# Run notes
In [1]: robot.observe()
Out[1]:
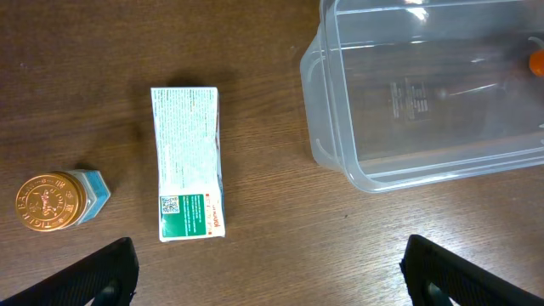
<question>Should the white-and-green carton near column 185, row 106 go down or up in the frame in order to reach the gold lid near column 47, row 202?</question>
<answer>down</answer>
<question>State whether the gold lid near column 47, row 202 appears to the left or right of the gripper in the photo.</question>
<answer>left</answer>
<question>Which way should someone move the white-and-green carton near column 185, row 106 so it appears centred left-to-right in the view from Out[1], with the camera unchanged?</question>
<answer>right</answer>
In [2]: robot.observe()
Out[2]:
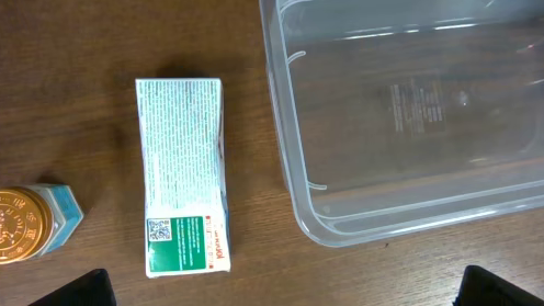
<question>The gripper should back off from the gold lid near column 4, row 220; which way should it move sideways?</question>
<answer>right</answer>
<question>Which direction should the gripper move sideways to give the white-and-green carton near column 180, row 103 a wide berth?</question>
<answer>right</answer>
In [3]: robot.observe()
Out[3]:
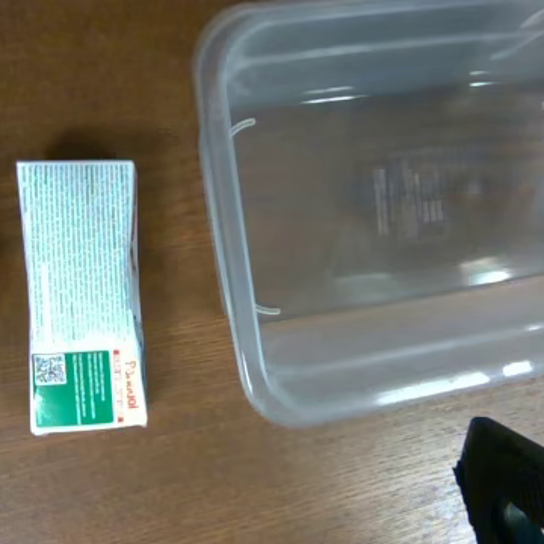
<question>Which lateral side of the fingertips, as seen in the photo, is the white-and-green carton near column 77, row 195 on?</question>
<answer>left</answer>
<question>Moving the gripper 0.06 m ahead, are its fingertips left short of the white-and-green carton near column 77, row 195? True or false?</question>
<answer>true</answer>
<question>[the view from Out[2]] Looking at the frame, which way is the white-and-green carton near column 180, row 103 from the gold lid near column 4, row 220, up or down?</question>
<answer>up</answer>
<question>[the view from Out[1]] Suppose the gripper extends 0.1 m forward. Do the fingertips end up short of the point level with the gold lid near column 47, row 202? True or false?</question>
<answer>false</answer>
